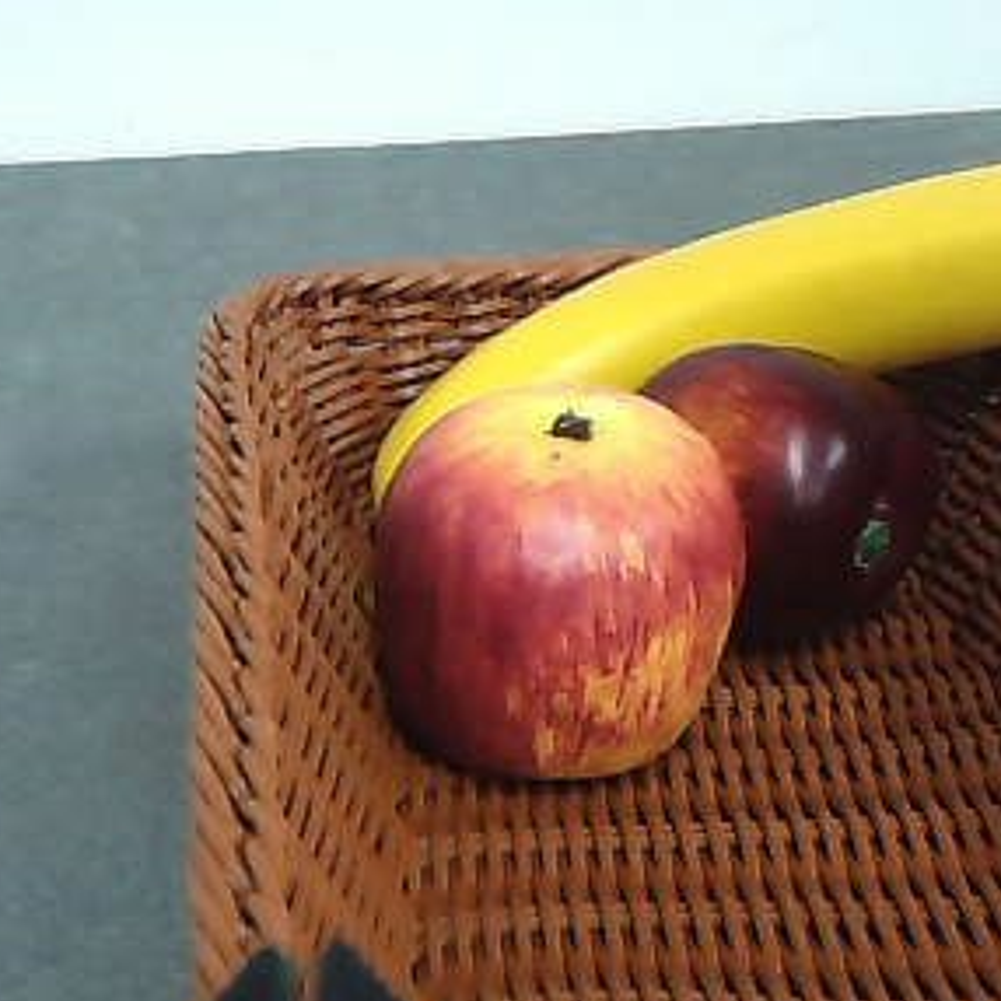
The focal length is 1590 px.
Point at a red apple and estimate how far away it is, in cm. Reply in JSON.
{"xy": [554, 537], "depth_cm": 27.8}
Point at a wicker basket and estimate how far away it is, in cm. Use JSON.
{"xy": [960, 995], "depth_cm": 26.7}
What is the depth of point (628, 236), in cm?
60.1
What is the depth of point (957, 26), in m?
0.709
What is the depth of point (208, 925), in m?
0.213
